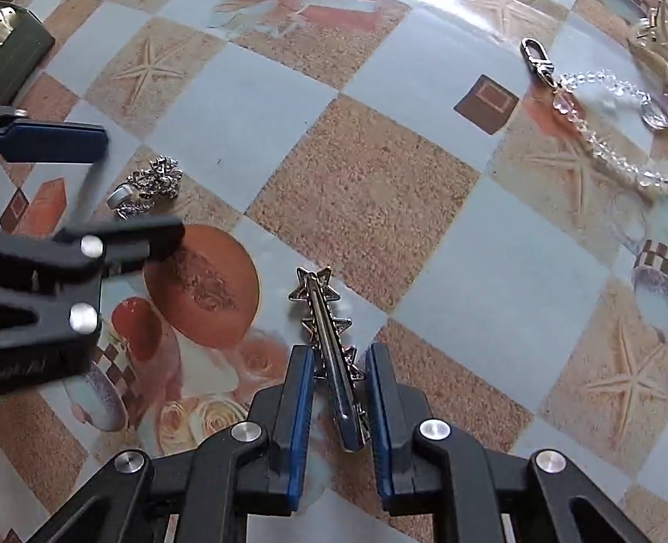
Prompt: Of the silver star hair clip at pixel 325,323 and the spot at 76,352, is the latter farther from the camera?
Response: no

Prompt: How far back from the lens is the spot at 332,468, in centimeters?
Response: 12.5

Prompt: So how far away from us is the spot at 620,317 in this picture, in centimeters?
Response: 12.1

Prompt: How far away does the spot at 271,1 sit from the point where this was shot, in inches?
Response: 6.3

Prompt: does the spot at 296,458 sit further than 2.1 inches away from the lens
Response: yes

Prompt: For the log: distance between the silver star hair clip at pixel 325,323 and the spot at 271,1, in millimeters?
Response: 160

